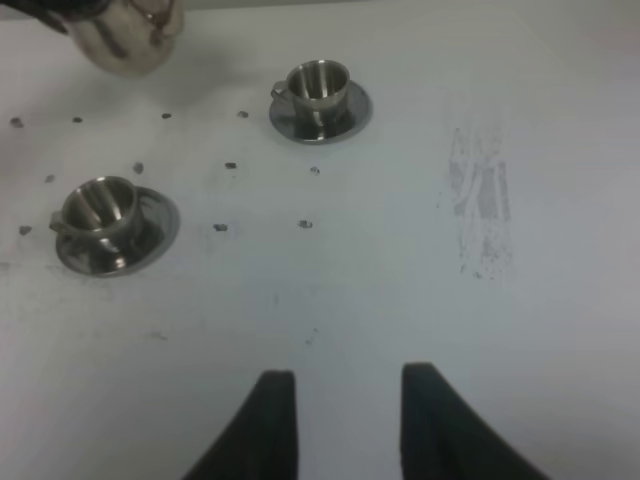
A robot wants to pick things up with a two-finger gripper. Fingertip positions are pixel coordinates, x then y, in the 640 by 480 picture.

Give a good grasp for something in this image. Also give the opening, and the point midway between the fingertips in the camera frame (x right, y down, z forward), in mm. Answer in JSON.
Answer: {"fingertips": [[50, 251], [137, 188]], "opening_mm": 87, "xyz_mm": [-183, -21, 500]}

